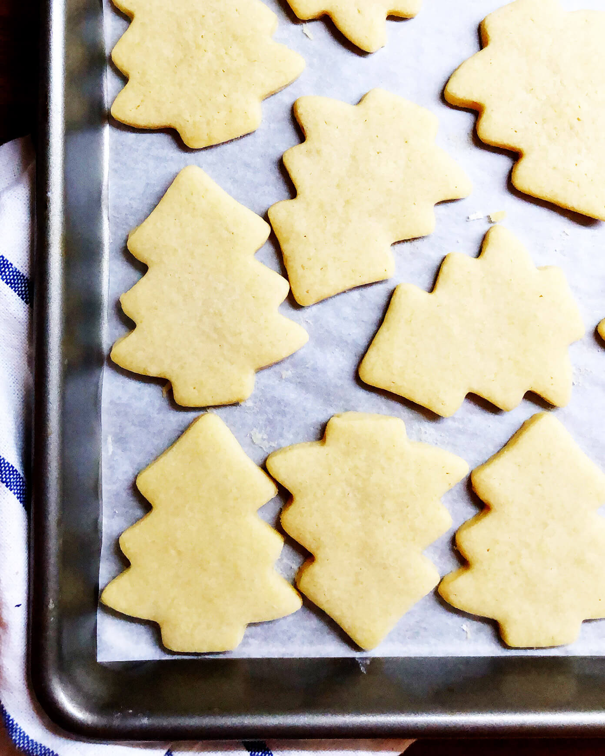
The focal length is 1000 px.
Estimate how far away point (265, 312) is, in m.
0.381
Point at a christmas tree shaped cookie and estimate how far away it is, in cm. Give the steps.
Location: (203, 546)
Endpoints: (199, 652), (208, 414)
Size in the image = sqrt((208 - 199)^2 + (652 - 414)^2) = 238 px
Real size: about 9.0 cm
Distance = focal length * real size / size in the image = 1000 * 9.0 / 238 = 37.8 cm
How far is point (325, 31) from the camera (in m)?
0.395
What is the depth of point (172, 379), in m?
0.383
